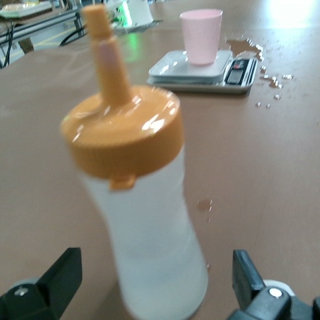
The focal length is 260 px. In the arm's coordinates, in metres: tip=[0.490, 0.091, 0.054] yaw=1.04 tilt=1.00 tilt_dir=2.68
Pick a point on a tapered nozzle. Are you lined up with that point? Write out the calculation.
Tapered nozzle: pixel (105, 50)
Going straight down, the gripper lands at: (159, 255)
Error right in the picture ≈ 0.004 m
Error up in the picture ≈ -0.006 m (measured in the arm's xy plane; from this camera angle, the point appears above the landing spot)
Picture right, in the arm's axes = (cos(yaw), sin(yaw)) = (cos(1.04), sin(1.04)) = (0.506, 0.862)
Picture up, in the arm's axes = (-sin(yaw), cos(yaw)) = (-0.862, 0.506)
Move = error right × picture right + error up × picture up = 0.004 × (0.506, 0.862) + (-0.006) × (-0.862, 0.506) = (0.007, 0.000) m
Goal = tip + move = (0.490, 0.091) + (0.007, 0.000) = (0.497, 0.091) m
Distance to move = √(0.007² + 0.000²) = 0.007 m
Lined up (within 0.02 m)? 0.007 < 0.02, so yes
